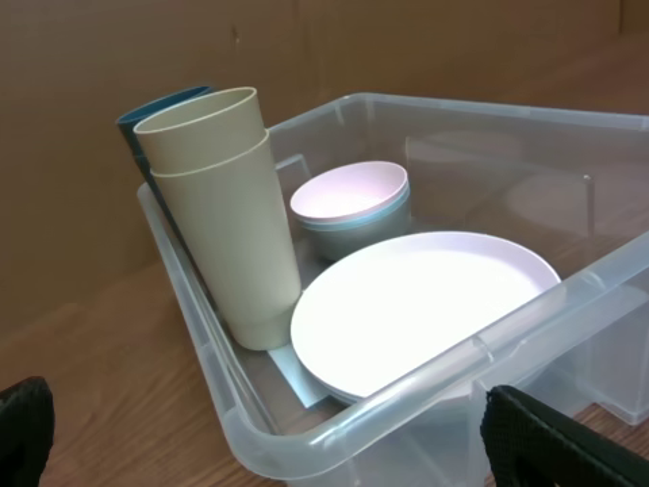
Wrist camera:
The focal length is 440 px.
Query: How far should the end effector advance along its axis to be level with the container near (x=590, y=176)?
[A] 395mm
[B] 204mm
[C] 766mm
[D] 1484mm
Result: B
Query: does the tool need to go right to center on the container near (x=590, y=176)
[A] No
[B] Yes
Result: B
